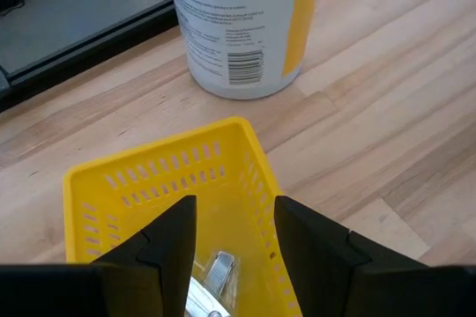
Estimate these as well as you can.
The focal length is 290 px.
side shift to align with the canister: right: 0.012 m
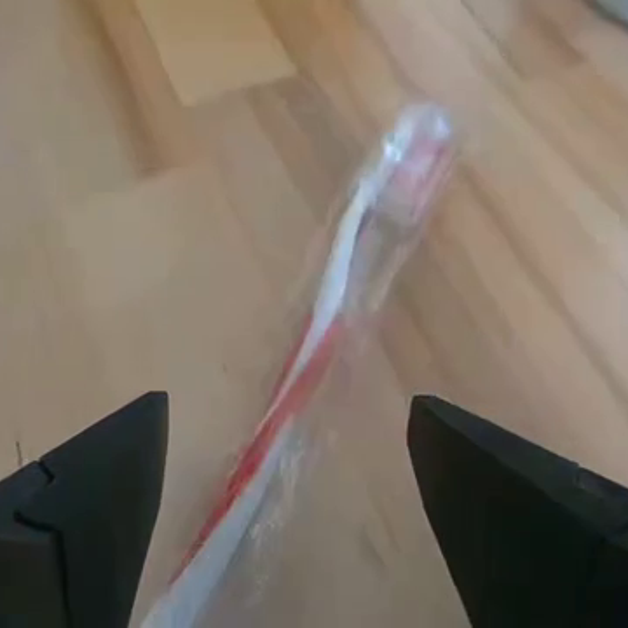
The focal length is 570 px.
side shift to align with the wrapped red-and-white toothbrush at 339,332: right: 0.013 m
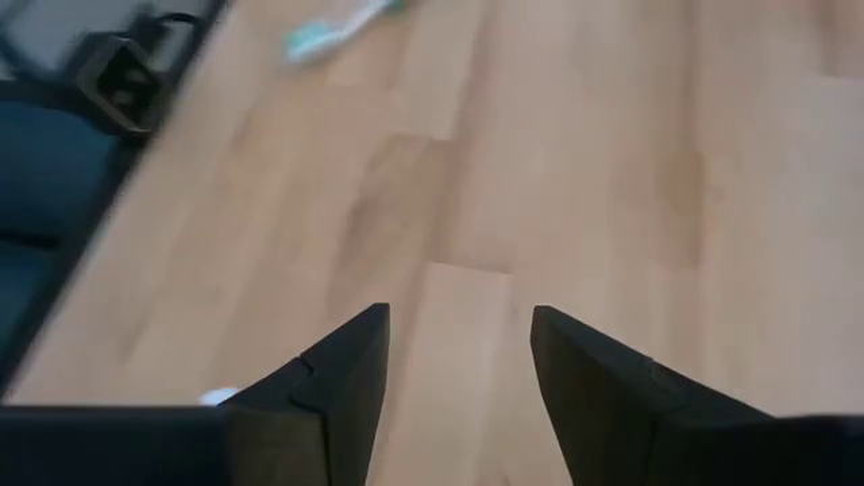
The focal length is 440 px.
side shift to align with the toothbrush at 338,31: left: 0.073 m
